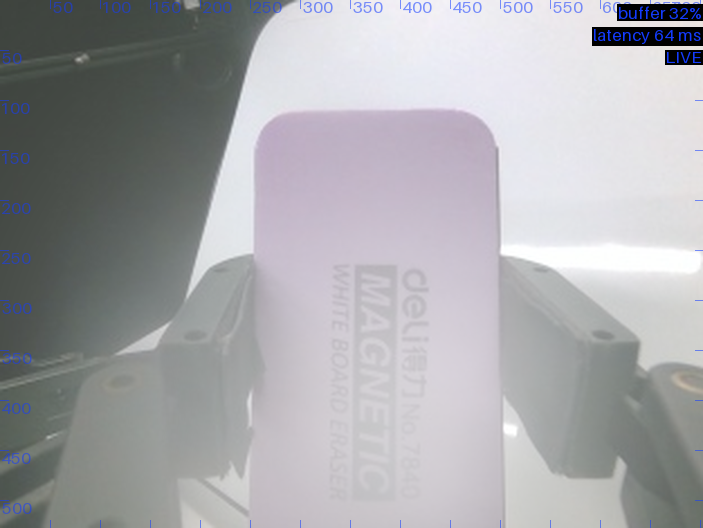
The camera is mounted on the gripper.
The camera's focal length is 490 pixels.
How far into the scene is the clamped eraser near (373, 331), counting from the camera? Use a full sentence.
By my estimate, the clamped eraser near (373, 331) is 9 cm from the camera.
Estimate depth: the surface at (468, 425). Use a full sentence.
Seen from the camera, the surface at (468, 425) lies at a depth of 9 cm.
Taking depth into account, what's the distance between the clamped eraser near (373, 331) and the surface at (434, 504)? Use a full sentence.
Going straight from the clamped eraser near (373, 331) to the surface at (434, 504) covers 3 cm.
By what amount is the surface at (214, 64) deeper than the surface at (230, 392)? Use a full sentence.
The camera's distance to the surface at (214, 64) is greater than its distance to the surface at (230, 392) by 131 cm.
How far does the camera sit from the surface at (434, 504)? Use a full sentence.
The surface at (434, 504) lies at roughly 9 cm from the camera.
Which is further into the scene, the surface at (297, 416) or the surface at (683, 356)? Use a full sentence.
Checking the surface at (297, 416) against the surface at (683, 356), the farther from the camera turns out to be the surface at (683, 356).
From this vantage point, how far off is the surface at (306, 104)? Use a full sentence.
The surface at (306, 104) has a depth from the camera of 28 cm.
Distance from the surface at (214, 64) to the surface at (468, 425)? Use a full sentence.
Measured point to point, the surface at (468, 425) and the surface at (214, 64) are 148 cm apart.
